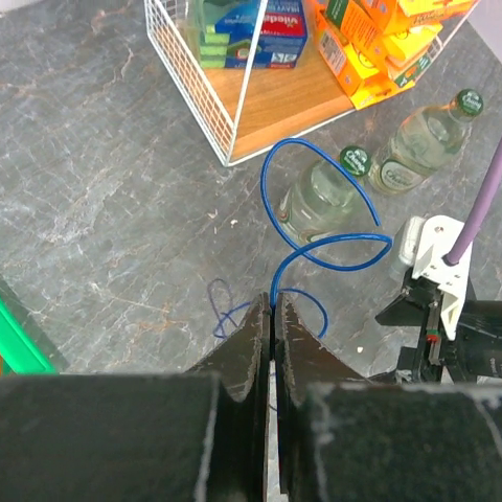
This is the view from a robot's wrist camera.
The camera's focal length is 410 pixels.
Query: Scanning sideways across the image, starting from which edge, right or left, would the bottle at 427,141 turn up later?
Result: Left
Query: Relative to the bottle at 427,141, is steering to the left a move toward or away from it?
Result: Away from
